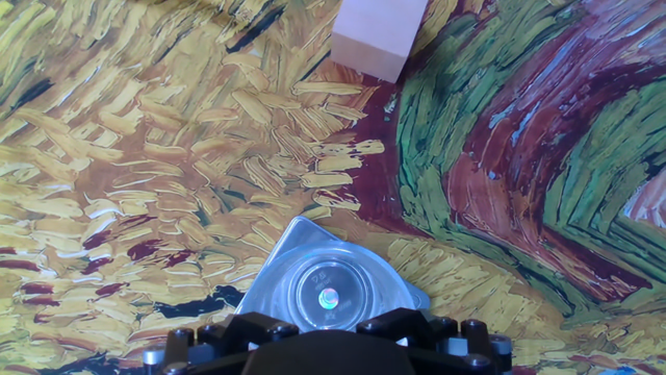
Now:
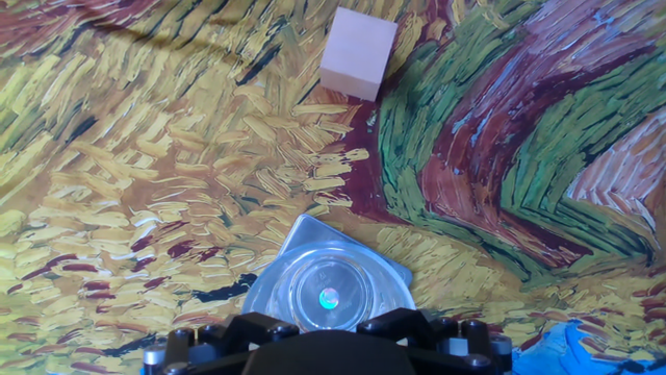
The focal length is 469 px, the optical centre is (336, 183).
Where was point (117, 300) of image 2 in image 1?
[61, 308]
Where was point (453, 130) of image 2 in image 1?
[490, 124]
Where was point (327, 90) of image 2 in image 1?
[338, 65]
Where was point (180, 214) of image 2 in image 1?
[146, 206]
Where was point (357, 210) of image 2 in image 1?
[365, 216]
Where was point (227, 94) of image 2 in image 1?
[214, 62]
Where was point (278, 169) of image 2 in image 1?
[271, 158]
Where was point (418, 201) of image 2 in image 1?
[442, 209]
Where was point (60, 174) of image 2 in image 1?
[2, 147]
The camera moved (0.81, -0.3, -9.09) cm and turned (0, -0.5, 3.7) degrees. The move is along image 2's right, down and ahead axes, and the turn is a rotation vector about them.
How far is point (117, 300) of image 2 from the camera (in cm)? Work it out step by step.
Same point in image 1: (61, 308)
Lens distortion: small
With the camera's turn undone = (61, 308) rotated by (0, 0.5, -3.7) degrees = (75, 325)
Disparity in x = 75 - 117 = -42 px
Pixels from centre = 75 - 336 = -261 px
Depth = (focal length * move right - pixels from centre * move ahead) / disparity = (469 * 0.81 - (-261) * (-9.09)) / (-42) = (379.89 - 2372.49) / (-42) = -1992.6 / (-42) = 47.4 cm
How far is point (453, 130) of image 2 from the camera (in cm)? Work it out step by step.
Same point in image 1: (490, 124)
Lens distortion: small
With the camera's turn undone = (490, 124) rotated by (0, 0.5, -3.7) degrees = (490, 114)
Disparity in x = 490 - 453 = 37 px
Pixels from centre = 490 - 336 = 154 px
Depth = (focal length * move right - pixels from centre * move ahead) / disparity = (469 * 0.81 - 154 * (-9.09)) / 37 = (379.89 - (-1399.86)) / 37 = 1779.75 / 37 = 48.1 cm
